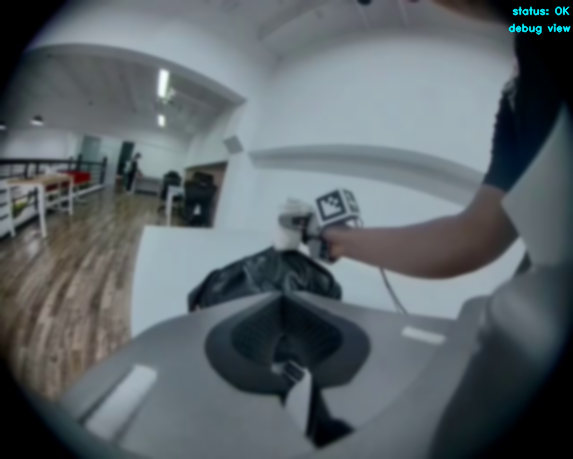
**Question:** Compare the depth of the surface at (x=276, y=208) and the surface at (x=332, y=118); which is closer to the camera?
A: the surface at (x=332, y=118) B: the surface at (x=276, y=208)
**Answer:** A: the surface at (x=332, y=118)

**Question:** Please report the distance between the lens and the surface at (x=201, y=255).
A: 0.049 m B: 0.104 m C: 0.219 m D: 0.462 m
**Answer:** D: 0.462 m

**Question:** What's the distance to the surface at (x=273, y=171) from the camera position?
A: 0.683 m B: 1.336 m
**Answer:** B: 1.336 m

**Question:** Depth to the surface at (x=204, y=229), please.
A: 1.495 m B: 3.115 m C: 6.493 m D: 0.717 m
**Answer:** D: 0.717 m

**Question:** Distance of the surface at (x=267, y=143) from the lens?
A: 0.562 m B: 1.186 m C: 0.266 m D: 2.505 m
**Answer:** B: 1.186 m

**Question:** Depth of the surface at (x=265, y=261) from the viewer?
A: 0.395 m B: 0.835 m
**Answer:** A: 0.395 m

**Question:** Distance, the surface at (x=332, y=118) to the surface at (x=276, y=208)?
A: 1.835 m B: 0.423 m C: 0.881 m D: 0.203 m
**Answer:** C: 0.881 m

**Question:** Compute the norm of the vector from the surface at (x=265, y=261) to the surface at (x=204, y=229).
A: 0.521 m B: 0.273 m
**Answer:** A: 0.521 m

